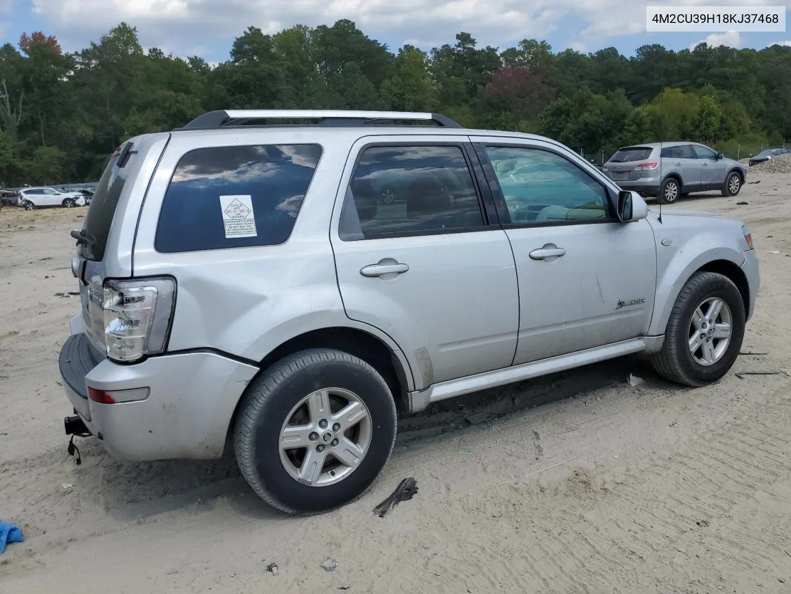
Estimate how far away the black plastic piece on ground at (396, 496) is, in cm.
359.4
